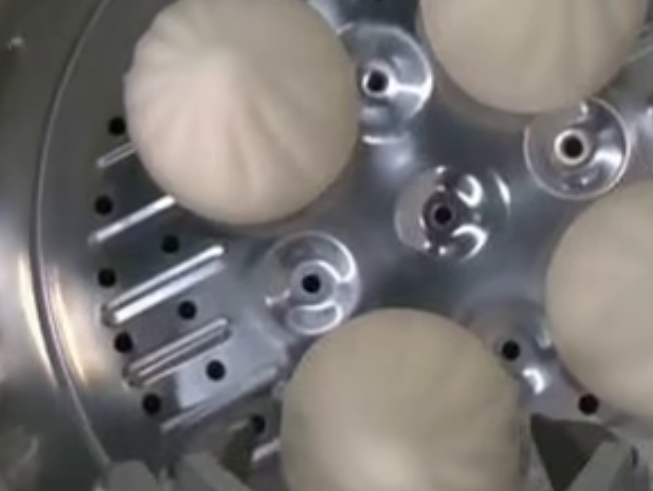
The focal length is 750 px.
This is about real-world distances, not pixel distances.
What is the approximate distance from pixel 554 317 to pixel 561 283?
1.1 cm

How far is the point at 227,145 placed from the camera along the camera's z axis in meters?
0.221

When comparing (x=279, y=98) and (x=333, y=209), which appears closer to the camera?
(x=279, y=98)

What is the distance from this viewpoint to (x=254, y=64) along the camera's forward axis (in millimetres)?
217

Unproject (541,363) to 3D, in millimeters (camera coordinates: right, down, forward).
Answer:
(73, 40, 247)

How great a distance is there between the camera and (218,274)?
26.1 centimetres

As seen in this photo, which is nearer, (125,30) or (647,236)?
(647,236)

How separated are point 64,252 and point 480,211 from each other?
145mm

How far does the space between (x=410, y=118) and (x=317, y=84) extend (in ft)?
0.156

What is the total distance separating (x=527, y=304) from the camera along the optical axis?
0.248m

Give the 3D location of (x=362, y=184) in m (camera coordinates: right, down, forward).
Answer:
(0.013, -0.021, 0.259)

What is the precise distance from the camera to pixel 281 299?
0.257 metres

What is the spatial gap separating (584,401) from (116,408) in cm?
16.3

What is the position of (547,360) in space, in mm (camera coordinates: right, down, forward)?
(75, 39, 247)

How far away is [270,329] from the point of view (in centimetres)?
25.7

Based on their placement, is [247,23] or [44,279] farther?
[44,279]

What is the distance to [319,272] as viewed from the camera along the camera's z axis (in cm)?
25.7

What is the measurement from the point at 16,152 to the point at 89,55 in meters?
0.045

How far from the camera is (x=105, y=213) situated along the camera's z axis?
26.9 cm

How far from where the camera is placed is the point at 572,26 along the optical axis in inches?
8.57

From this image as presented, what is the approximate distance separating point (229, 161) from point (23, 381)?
0.313ft
